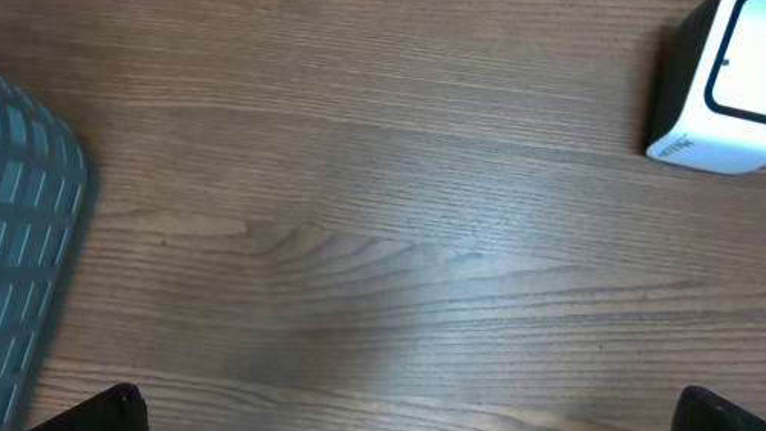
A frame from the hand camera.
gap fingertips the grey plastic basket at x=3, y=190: 288mm
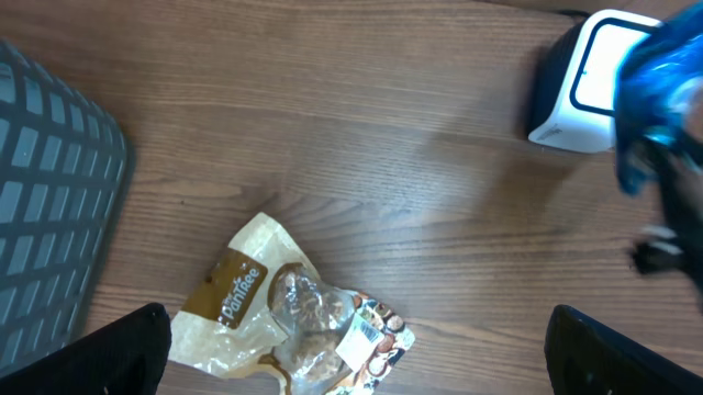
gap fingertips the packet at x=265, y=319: 286mm
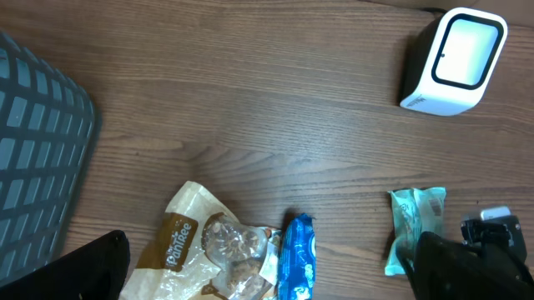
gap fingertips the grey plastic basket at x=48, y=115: 289mm
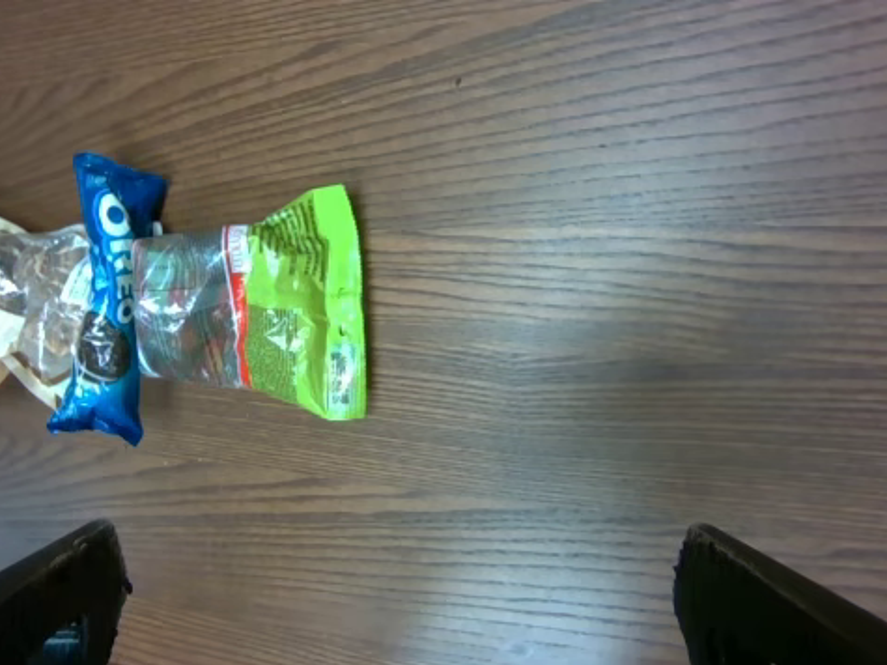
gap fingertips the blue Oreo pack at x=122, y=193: 381mm
